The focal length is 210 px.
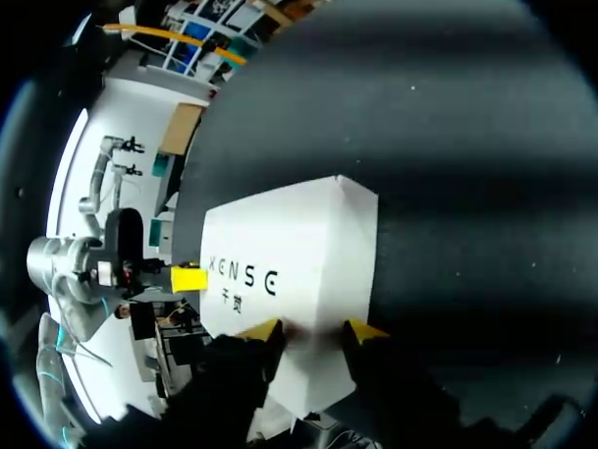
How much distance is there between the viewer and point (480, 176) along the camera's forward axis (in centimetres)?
8.1

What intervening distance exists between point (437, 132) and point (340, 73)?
0.446ft

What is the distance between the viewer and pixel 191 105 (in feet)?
3.55

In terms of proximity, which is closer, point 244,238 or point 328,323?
point 328,323

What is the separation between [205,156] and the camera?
0.47 metres

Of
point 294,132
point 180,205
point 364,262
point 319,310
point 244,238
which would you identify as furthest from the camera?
point 180,205

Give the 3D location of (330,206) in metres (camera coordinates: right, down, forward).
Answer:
(0.016, -0.009, 0.103)

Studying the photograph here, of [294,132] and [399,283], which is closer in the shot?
[399,283]

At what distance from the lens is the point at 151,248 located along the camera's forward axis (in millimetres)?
2346

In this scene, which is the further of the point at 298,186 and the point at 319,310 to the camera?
the point at 298,186

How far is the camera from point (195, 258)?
1.268 feet

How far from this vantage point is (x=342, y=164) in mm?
156

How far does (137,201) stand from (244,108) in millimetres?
2873

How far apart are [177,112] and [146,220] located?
1.95 m

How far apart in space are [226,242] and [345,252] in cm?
12.0

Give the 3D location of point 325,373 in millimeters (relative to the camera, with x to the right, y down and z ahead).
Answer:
(14, 85, 94)

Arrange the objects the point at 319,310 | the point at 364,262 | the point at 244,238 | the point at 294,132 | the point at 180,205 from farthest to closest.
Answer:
the point at 180,205 → the point at 294,132 → the point at 244,238 → the point at 364,262 → the point at 319,310

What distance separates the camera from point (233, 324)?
6.00 inches

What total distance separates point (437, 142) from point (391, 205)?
5.4 centimetres

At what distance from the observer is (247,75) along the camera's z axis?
41.3 cm

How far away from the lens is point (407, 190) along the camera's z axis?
0.12 meters

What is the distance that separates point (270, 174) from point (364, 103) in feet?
0.42

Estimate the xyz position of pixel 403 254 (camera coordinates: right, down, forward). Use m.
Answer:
(0.062, 0.018, 0.111)
